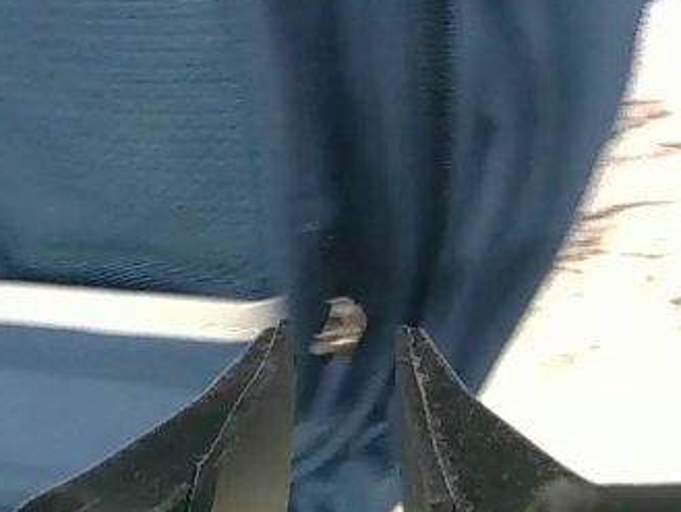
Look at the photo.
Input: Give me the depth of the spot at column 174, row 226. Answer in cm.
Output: about 15.2 centimetres
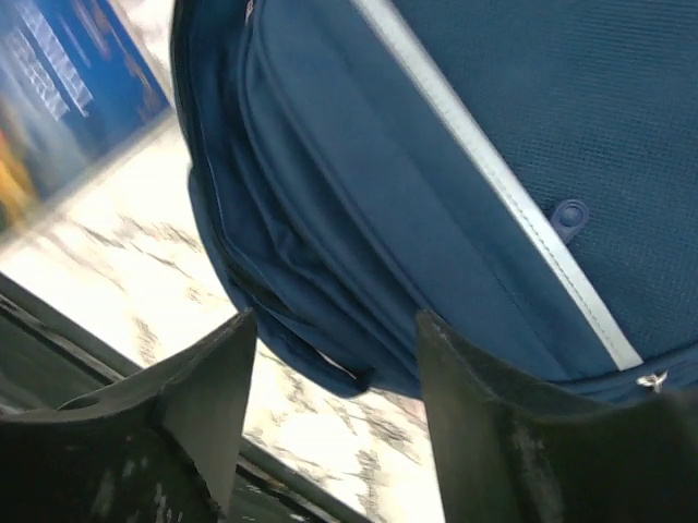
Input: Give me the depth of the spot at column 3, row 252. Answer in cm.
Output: about 31.1 centimetres
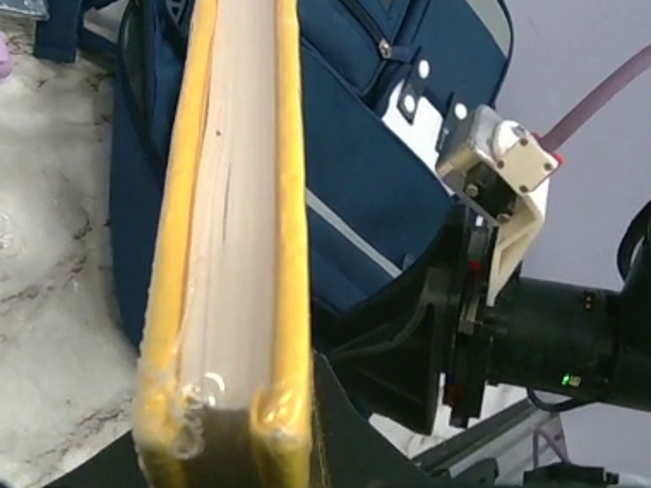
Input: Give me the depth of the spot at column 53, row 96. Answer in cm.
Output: about 37.0 centimetres
